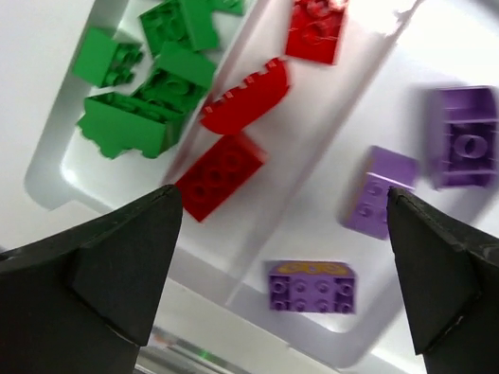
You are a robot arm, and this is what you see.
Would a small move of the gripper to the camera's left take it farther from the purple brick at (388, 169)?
Yes
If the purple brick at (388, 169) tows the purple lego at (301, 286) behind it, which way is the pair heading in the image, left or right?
Right
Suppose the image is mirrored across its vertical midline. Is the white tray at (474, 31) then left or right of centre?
Left
